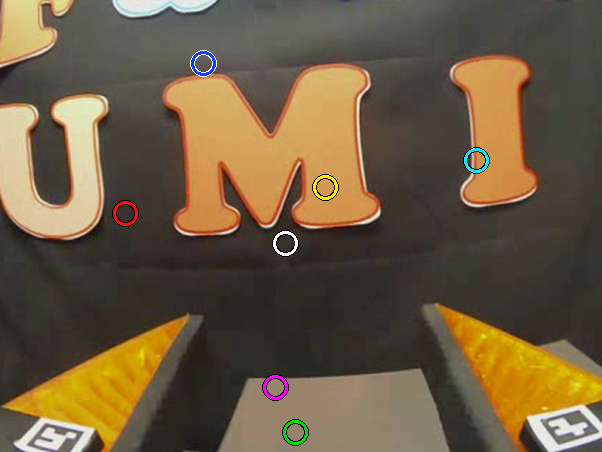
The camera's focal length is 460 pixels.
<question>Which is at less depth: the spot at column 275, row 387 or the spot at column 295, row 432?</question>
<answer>the spot at column 295, row 432</answer>
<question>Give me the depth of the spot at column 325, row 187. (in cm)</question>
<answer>82.6 centimeters</answer>
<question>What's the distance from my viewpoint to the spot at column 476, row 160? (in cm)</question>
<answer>81.3 centimeters</answer>
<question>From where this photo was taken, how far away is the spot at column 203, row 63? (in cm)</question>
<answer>80.8 centimeters</answer>
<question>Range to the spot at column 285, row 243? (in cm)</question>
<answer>85.0 centimeters</answer>
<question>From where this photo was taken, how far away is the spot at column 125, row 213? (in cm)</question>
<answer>85.8 centimeters</answer>
